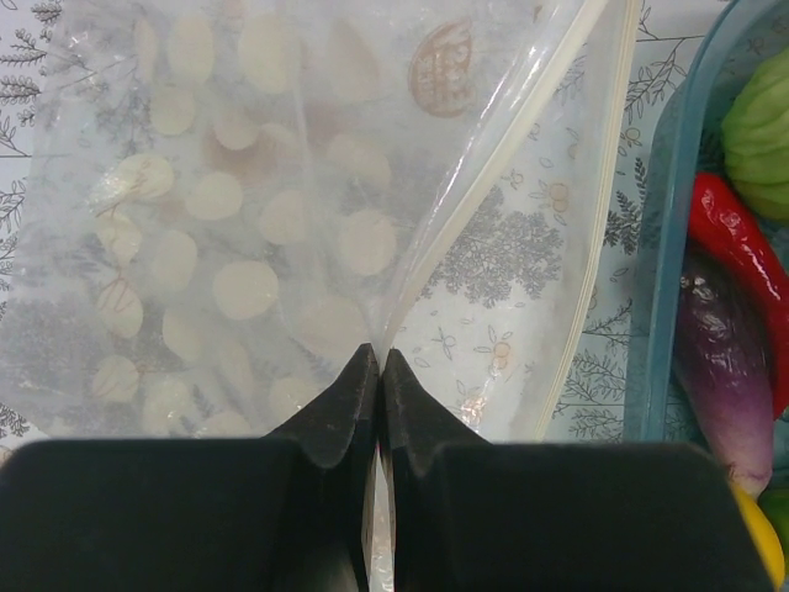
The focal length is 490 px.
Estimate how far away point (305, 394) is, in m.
0.29
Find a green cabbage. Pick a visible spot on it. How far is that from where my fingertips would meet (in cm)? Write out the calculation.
Where the fingertips would meet: pixel (380, 359), depth ≈ 14.9 cm
Green cabbage: pixel (757, 120), depth ≈ 22.2 cm
Ahead = object depth − fingertip depth = 22.2 − 14.9 = 7.3 cm
Right of the fingertips ≈ 17.4 cm
Down from the fingertips ≈ -10.2 cm
Distance = √(ahead² + right² + down²) = √(7.3² + 17.4² + (-10.2)²) = 21.4 cm
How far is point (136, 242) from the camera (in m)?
0.27
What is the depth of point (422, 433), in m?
0.08
